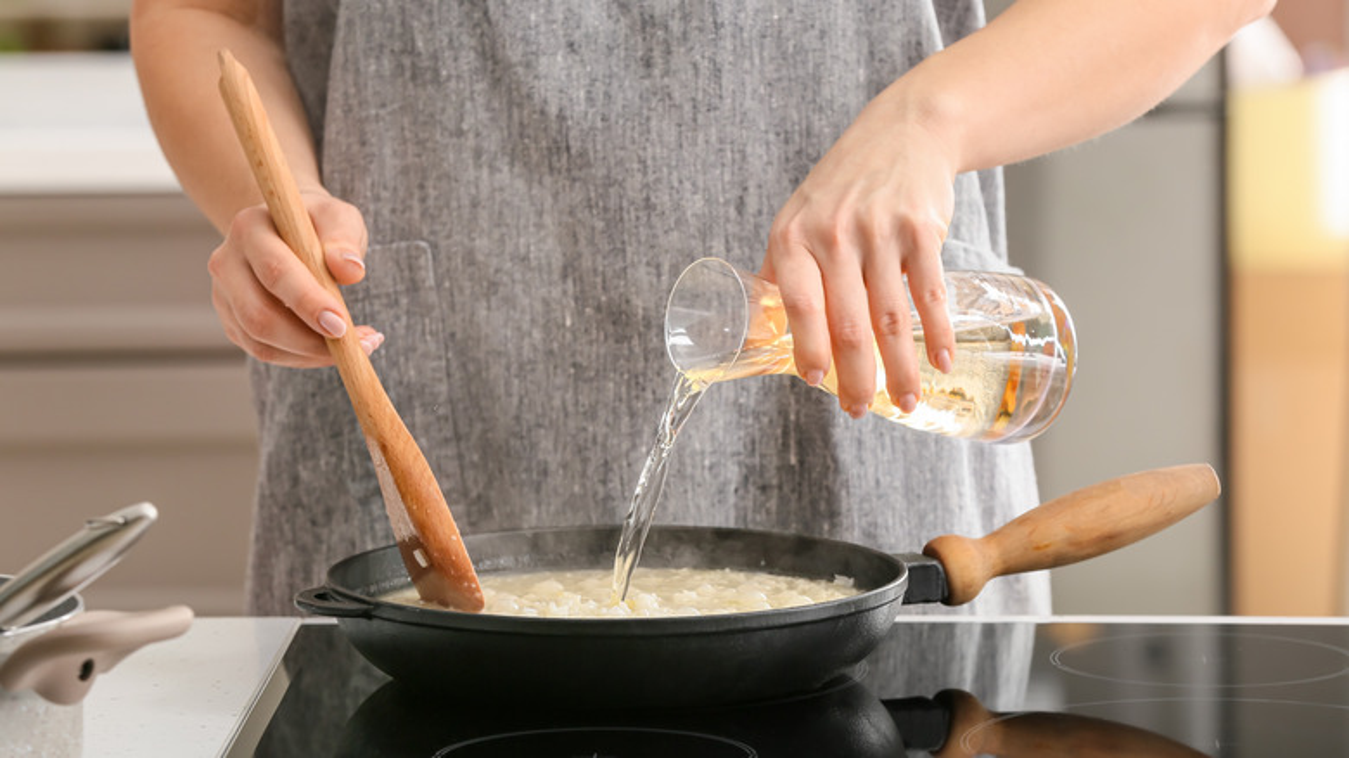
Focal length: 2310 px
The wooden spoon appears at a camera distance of 1.19 metres.
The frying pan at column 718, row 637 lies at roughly 1.03 metres from the camera.
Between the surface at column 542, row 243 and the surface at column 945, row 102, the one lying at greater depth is the surface at column 542, row 243.
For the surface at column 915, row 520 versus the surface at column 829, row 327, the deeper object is the surface at column 915, row 520.
